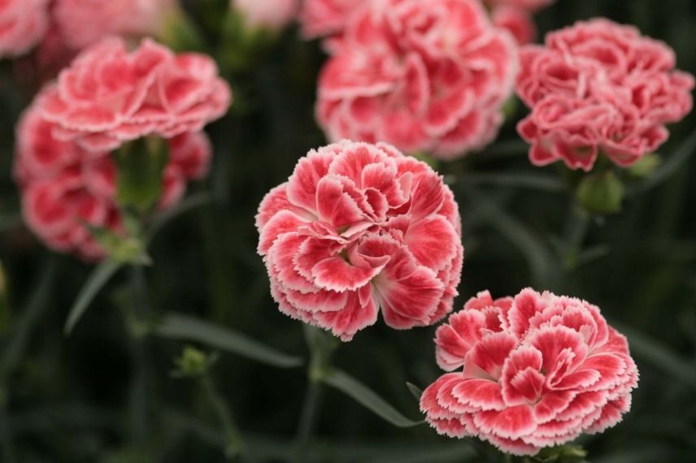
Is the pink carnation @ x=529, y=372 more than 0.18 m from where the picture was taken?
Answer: yep
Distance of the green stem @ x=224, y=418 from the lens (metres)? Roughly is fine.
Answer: 0.39 m
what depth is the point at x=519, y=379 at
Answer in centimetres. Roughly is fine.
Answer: 31 cm
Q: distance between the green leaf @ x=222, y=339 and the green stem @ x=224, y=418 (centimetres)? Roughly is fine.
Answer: 3 cm
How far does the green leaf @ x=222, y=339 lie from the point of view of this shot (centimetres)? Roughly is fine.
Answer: 41 cm
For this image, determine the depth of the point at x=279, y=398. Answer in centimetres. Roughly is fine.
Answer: 53 cm
